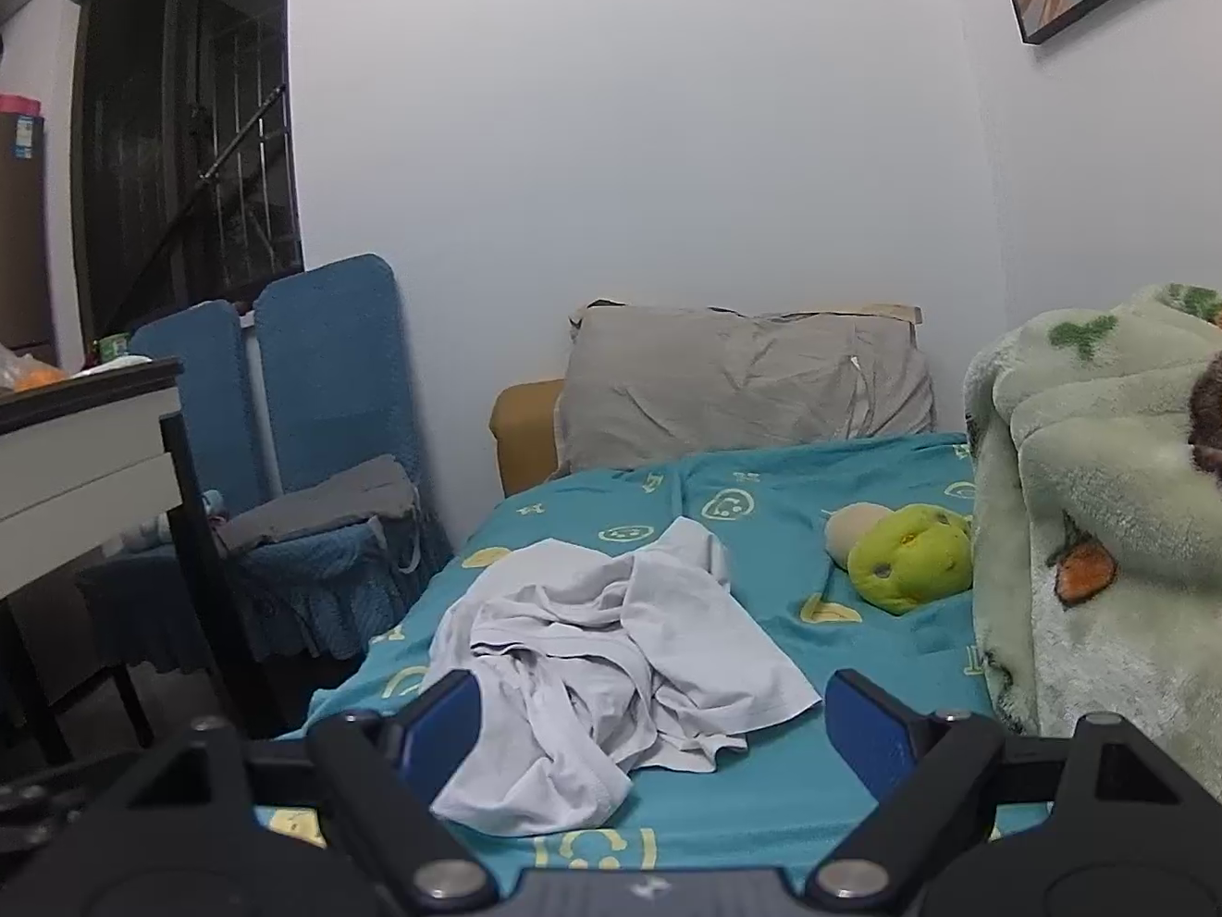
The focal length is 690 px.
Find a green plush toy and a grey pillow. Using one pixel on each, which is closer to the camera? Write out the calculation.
Green plush toy: pixel (907, 560), depth ≈ 62.0 cm
Grey pillow: pixel (745, 389), depth ≈ 118.1 cm
Compare the depths: 62.0 < 118.1
Closer to the camera: green plush toy
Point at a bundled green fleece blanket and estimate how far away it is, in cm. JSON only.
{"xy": [1179, 546], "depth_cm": 24.3}
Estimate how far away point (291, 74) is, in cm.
124.5
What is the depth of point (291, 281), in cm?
135.4
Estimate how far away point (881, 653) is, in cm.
54.7
